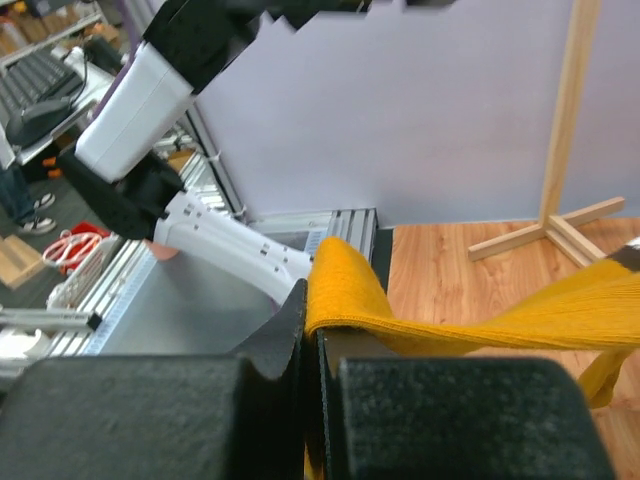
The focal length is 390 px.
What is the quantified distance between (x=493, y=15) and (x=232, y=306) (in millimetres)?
609

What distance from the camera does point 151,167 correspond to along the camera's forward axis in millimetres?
446

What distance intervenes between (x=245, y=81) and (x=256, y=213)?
0.977 feet

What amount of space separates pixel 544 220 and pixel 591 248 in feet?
0.273

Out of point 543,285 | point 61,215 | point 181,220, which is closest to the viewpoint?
point 181,220

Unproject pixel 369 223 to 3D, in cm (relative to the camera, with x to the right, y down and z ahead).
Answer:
(10.7, -2.9, 77.2)

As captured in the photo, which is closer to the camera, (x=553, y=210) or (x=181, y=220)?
(x=181, y=220)

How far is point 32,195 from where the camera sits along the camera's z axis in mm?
3482

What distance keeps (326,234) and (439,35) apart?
0.395m

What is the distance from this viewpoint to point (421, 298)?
2.011 ft

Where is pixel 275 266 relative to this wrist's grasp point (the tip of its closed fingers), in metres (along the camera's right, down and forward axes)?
(-0.048, 0.014, 0.323)

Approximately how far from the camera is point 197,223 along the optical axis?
0.461 metres

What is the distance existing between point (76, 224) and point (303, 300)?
10.757 feet

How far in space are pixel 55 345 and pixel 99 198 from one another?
474mm

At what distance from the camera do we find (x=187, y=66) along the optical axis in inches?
11.55

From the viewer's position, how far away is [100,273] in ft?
2.928

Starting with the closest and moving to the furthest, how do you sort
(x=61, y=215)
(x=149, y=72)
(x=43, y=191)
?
(x=149, y=72)
(x=61, y=215)
(x=43, y=191)

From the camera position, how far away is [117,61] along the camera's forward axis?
44.67 inches

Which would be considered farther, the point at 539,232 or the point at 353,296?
the point at 539,232

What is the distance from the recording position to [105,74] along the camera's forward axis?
0.610 m

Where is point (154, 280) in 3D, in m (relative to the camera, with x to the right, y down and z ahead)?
(-0.336, 0.088, 0.804)

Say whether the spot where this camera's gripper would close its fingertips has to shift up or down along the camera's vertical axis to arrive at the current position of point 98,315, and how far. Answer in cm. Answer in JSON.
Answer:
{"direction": "down", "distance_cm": 12.9}

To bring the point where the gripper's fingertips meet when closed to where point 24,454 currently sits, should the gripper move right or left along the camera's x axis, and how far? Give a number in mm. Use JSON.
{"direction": "left", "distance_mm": 21}

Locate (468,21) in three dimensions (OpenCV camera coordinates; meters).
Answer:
(0.215, -0.305, 0.538)

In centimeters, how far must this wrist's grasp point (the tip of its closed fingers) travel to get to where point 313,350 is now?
5.7

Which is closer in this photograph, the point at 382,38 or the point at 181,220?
the point at 181,220

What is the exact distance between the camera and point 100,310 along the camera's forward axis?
2.530 ft
